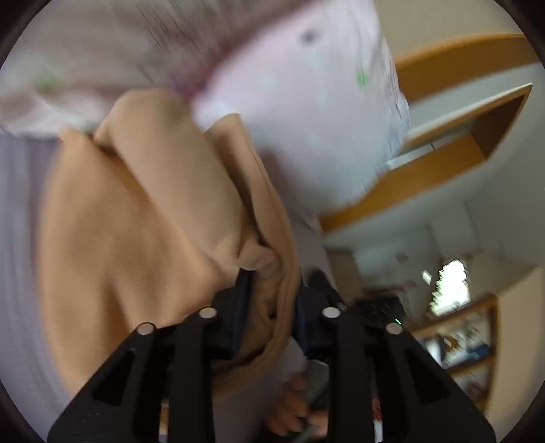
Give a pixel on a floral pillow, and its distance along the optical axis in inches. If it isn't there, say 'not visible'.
307,112, 8 in
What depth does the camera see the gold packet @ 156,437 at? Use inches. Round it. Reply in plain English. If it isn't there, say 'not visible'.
not visible
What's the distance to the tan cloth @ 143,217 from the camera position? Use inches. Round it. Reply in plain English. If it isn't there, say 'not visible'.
By my estimate, the tan cloth @ 143,217 is 5 in from the camera.
